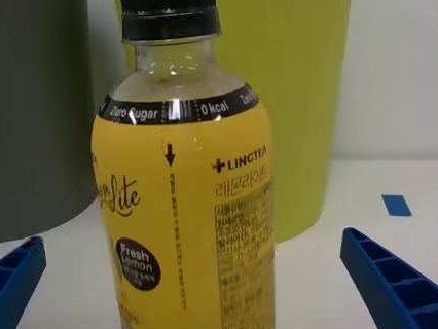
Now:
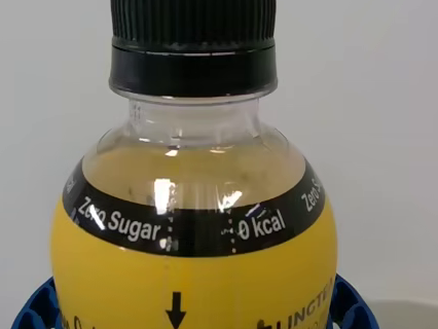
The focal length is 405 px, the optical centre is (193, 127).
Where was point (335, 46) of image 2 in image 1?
out of view
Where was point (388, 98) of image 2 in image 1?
out of view
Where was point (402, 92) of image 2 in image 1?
out of view
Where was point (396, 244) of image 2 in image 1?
out of view
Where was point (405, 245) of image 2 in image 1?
out of view
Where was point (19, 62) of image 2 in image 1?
out of view
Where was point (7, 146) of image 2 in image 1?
out of view
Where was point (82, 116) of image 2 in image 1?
out of view
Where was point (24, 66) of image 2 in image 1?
out of view
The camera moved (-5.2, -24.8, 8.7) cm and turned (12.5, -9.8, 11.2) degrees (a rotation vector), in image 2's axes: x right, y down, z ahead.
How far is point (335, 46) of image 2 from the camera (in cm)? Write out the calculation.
Same point in image 1: out of view, so can't triangulate
Estimated depth ≈ 32.0 cm
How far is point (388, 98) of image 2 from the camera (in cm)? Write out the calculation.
Same point in image 1: out of view, so can't triangulate
Estimated depth ≈ 31.2 cm
